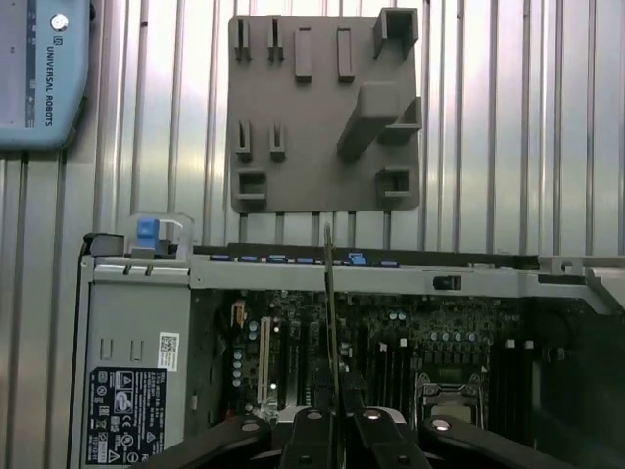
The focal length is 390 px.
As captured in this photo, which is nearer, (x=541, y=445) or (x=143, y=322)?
(x=143, y=322)

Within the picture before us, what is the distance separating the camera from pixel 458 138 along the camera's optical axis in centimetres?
44.4

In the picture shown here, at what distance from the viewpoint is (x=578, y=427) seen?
35.1cm

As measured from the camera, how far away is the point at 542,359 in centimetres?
40.8

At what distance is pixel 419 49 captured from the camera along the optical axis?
44.7 cm

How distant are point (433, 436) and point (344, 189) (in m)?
0.34

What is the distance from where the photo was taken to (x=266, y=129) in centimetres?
42.4

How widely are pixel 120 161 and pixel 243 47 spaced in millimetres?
181

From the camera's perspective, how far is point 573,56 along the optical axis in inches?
17.96

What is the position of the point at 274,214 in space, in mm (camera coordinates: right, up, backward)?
(-41, 21, -428)

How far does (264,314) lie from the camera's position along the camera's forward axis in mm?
403

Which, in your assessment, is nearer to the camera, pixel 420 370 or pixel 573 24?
pixel 420 370

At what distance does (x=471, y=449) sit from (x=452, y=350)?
0.34m

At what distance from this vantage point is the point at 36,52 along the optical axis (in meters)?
0.38

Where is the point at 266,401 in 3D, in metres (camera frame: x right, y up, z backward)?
(-0.047, -0.173, -0.397)

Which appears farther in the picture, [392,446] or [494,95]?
[494,95]

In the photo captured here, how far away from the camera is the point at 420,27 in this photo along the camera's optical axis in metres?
0.45

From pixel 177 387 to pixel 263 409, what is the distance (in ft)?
0.52

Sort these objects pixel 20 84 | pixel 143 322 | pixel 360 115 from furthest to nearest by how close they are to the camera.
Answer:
pixel 20 84, pixel 360 115, pixel 143 322

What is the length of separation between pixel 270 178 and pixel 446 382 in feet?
0.94

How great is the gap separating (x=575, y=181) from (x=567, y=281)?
0.22 meters

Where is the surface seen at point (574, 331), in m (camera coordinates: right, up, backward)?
(0.246, -0.091, -0.360)

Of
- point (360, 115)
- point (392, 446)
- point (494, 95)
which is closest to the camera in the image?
point (392, 446)
